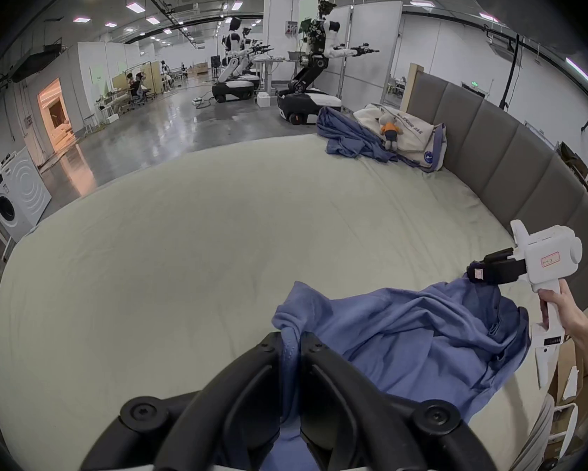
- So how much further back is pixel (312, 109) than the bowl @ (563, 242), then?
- I don't see the bowl anywhere in the frame.
- depth of the shirt @ (411, 336)
- Roughly 0.22 m
